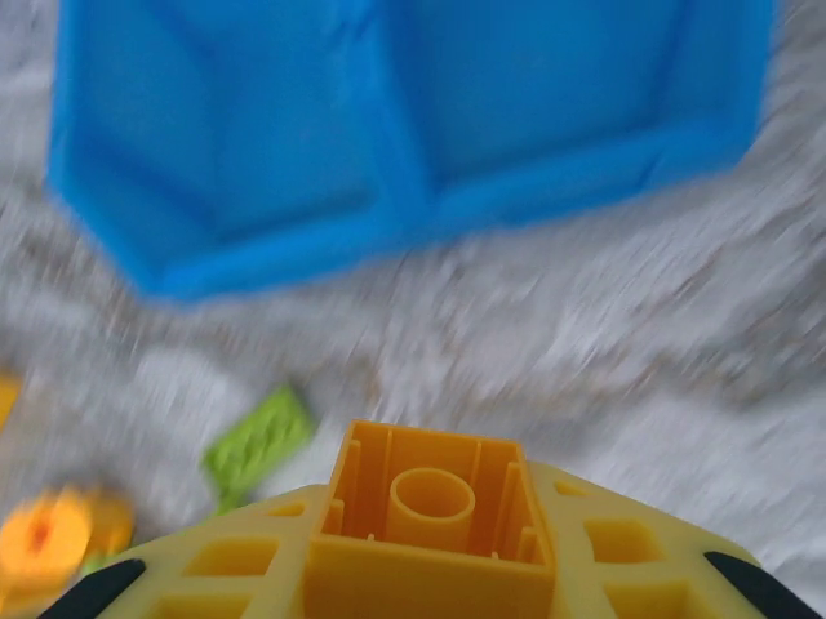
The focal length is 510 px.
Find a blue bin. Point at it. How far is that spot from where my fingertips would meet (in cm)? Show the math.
Where the fingertips would meet: at (420, 500), depth: about 9.3 cm
Blue bin: at (426, 213), depth: about 23.9 cm
Ahead = object depth - fingertip depth = 23.9 - 9.3 = 14.6 cm
Right of the fingertips: about 0.5 cm
Down from the fingertips: about -8.1 cm
Distance = sqrt(ahead^2 + right^2 + down^2) = sqrt(14.6^2 + 0.5^2 + (-8.1)^2) = 16.7 cm
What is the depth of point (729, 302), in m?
0.246
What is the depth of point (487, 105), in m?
0.304
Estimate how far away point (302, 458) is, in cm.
28.1
